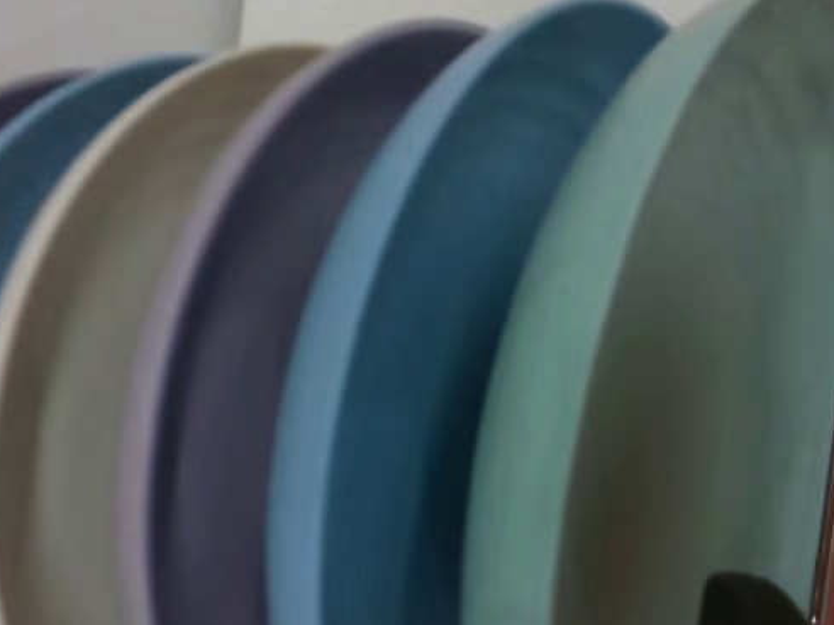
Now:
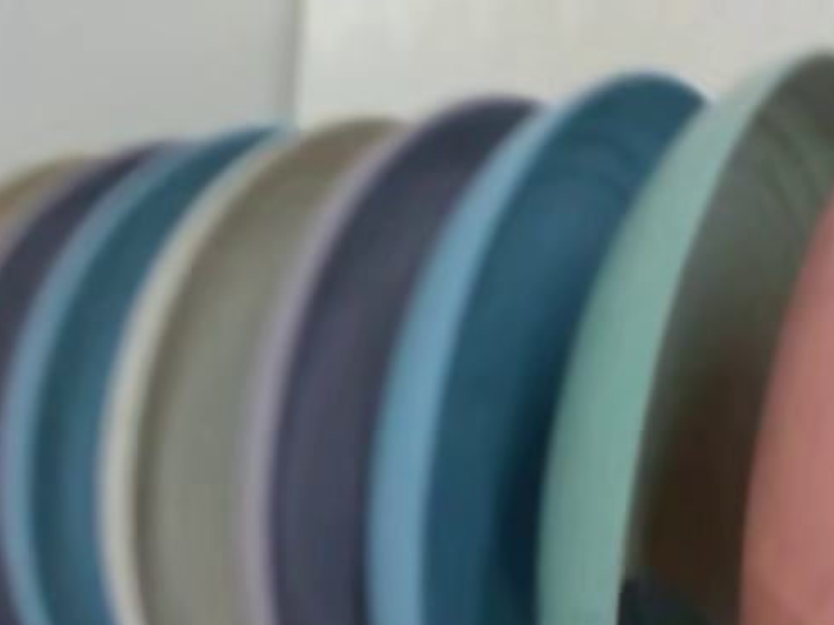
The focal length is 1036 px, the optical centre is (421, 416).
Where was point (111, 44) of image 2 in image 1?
out of view
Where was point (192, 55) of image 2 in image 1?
out of view
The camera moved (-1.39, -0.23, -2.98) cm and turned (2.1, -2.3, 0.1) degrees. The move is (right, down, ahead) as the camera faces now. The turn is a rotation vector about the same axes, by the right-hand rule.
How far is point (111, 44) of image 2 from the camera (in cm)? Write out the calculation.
Same point in image 1: out of view, so can't triangulate
Depth ≈ 54.7 cm
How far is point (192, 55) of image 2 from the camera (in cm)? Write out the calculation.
Same point in image 1: out of view, so can't triangulate
Depth ≈ 58.2 cm
